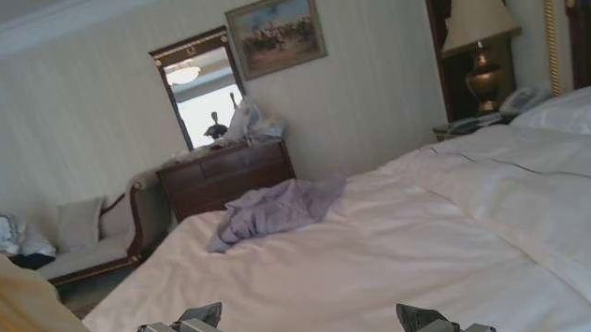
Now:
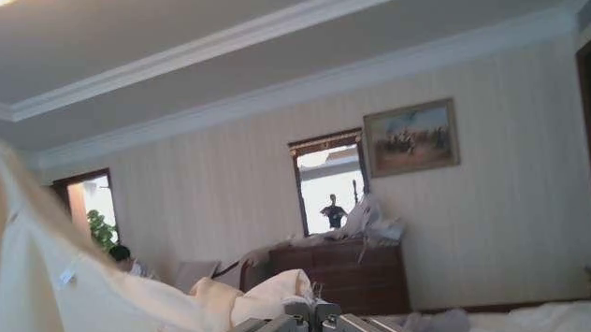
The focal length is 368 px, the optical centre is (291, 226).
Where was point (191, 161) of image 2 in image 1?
[37, 88]
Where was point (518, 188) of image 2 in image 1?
[379, 72]
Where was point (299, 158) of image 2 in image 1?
[166, 70]
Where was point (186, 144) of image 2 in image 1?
[24, 67]
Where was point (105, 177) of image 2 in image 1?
out of view
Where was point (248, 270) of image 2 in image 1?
[137, 195]
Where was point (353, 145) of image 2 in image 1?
[220, 49]
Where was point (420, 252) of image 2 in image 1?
[303, 148]
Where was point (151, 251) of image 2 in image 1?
[19, 201]
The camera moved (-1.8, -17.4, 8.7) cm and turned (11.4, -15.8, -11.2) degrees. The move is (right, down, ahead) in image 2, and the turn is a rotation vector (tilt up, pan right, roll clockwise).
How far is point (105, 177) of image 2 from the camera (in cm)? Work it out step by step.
Match in image 1: out of view, so can't triangulate
Depth ≈ 449.7 cm
